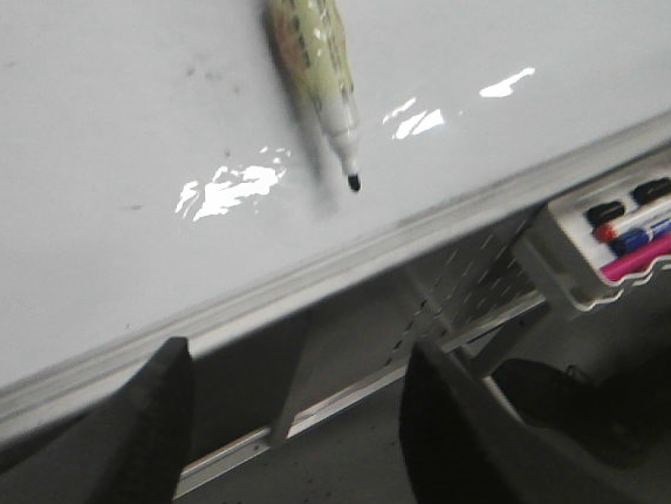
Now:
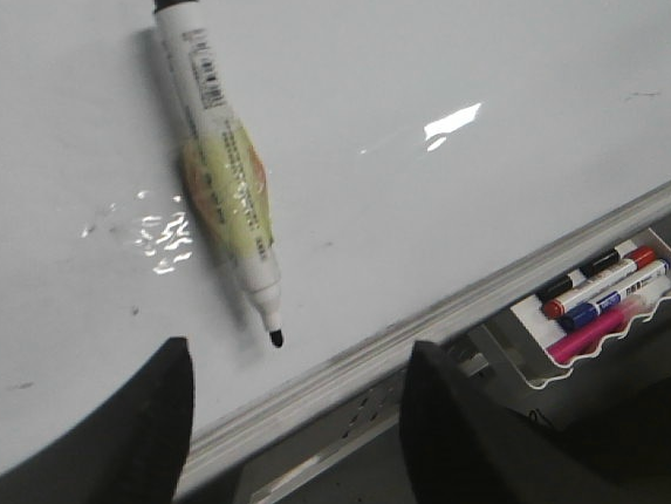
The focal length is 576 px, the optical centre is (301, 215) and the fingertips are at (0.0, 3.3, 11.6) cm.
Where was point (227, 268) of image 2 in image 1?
[308, 121]
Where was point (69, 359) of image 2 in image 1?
[172, 188]
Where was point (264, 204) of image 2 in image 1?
[344, 54]
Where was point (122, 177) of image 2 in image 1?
[217, 26]
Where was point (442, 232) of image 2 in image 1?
[507, 111]
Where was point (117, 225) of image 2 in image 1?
[212, 71]
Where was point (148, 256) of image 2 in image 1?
[238, 103]
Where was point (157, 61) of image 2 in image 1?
out of view
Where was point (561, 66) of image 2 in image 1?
out of view
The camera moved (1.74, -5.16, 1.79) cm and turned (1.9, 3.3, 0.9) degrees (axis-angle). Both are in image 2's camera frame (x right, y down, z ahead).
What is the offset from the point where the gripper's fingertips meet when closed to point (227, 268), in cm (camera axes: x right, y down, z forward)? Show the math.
Same point in image 1: (308, 121)
Lens distortion: small
With the camera's turn undone = (308, 121) rotated by (-1.9, -3.3, -0.9) degrees = (274, 141)
Shift in y = 141 - 268 = -127 px
Pixels from centre = 141 - 215 = -74 px
Depth = (focal length * move down - pixels from centre * move ahead) / shift = (576 * (-5.16) - (-74) * 1.79) / (-127) = (-2972.16 - (-132.46)) / (-127) = -2839.7 / (-127) = 22.4 cm
Right of the camera = (x - centre x) * depth / focal length = (227 - 301) * 22.4 / 576 = -2.9 cm
Down from the camera = (y - centre y) * depth / focal length = (268 - 215) * 22.4 / 576 = 2.1 cm
Offset = (right, down, depth) - fingertips = (-2.9, 2.1, 22.4) - (0.0, 3.3, 11.6) = (-2.9, -1.2, 10.8) cm
Between the fingers? no
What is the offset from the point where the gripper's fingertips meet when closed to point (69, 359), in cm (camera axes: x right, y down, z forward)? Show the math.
Same point in image 1: (172, 188)
Lens distortion: small
With the camera's turn undone = (172, 188) rotated by (-1.9, -3.3, -0.9) degrees = (137, 209)
Shift in y = 209 - 359 = -150 px
Pixels from centre = 209 - 215 = -6 px
Depth = (focal length * move down - pixels from centre * move ahead) / shift = (576 * (-5.16) - (-6) * 1.79) / (-150) = (-2972.16 - (-10.74)) / (-150) = -2961.42 / (-150) = 19.7 cm
Right of the camera = (x - centre x) * depth / focal length = (69 - 301) * 19.7 / 576 = -7.9 cm
Down from the camera = (y - centre y) * depth / focal length = (359 - 215) * 19.7 / 576 = 4.9 cm
Offset = (right, down, depth) - fingertips = (-7.9, 4.9, 19.7) - (0.0, 3.3, 11.6) = (-7.9, 1.6, 8.1) cm
Between the fingers? no
